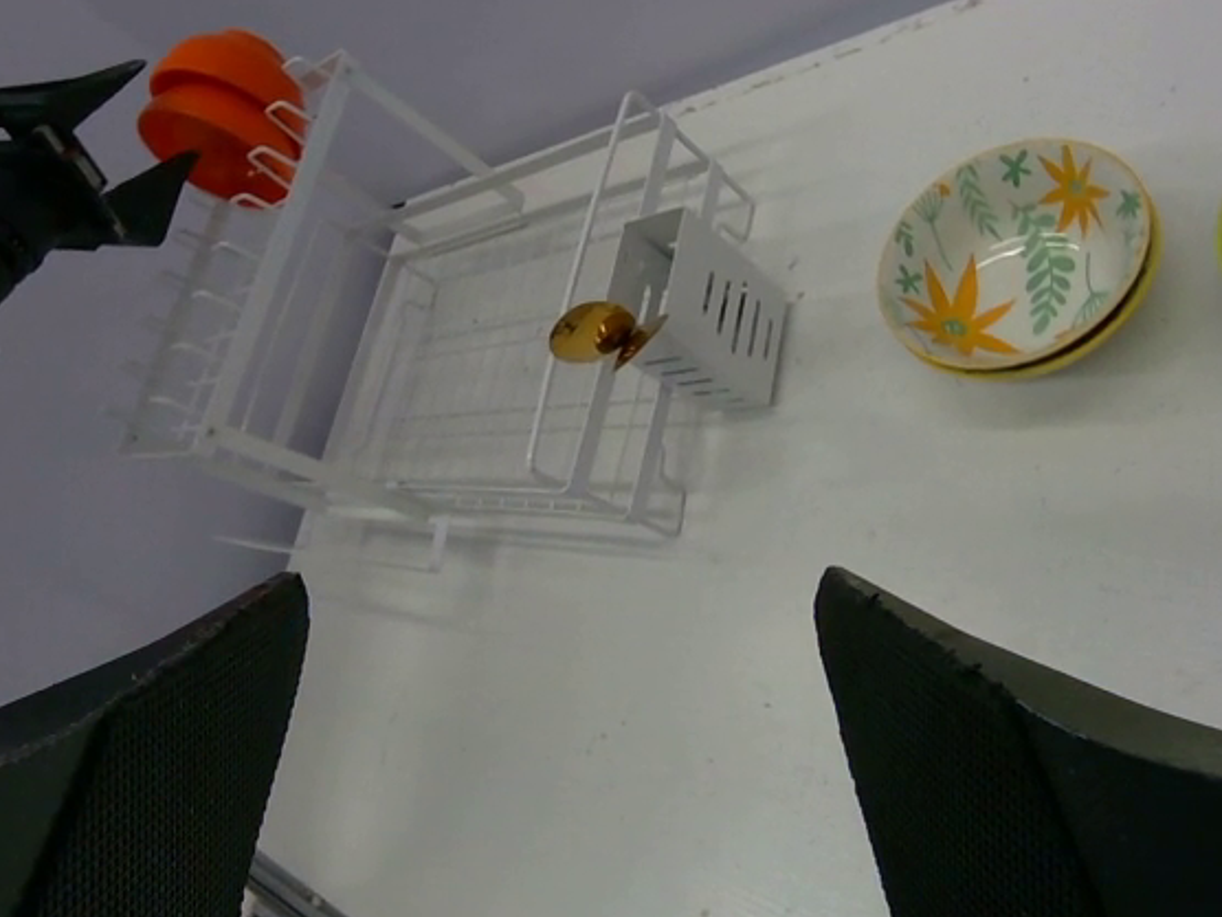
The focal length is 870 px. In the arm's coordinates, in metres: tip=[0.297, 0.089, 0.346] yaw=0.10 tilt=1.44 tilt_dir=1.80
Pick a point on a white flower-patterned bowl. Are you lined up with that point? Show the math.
White flower-patterned bowl: pixel (1009, 258)
Going straight down, the gripper lands at: (1110, 780)
Offset right in the image: about 0.027 m, ignoring height (the point only appears left of the landing spot because of the viewpoint)
Offset up in the image: about 0.255 m
Image right, in the arm's axes = (cos(yaw), sin(yaw)) = (cos(0.10), sin(0.10)) = (0.995, 0.100)
Image up, in the arm's axes = (-sin(yaw), cos(yaw)) = (-0.100, 0.995)
Move = offset right * image right + offset up * image up = 0.027 * (0.995, 0.100) + 0.255 * (-0.100, 0.995) = (0.001, 0.256) m
Target = tip + move = (0.297, 0.089) + (0.001, 0.256) = (0.298, 0.345) m
Length of the move = sqrt(0.001^2 + 0.256^2) = 0.256 m
Lined up (within 0.02 m)? 0.256 >= 0.02, so no
